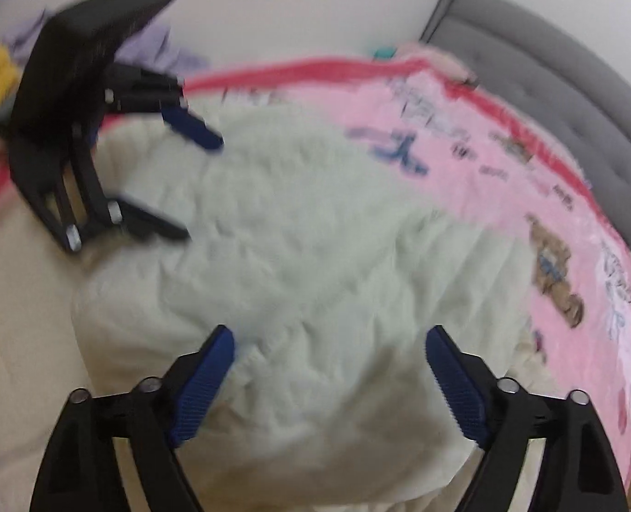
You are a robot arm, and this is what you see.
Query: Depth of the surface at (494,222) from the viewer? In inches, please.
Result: The camera sees the surface at (494,222) at a depth of 14.7 in.
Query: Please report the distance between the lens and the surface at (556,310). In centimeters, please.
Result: The surface at (556,310) appears at a camera distance of 29.2 cm.
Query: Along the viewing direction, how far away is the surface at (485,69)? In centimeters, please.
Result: The distance from the camera to the surface at (485,69) is 98.1 cm.
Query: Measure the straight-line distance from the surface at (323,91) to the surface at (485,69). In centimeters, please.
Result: Measured in 3D, the distance from the surface at (323,91) to the surface at (485,69) is 108.9 cm.
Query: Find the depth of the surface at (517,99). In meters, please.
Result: The surface at (517,99) lies at roughly 0.930 m from the camera.
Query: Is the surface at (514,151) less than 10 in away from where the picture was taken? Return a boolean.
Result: false
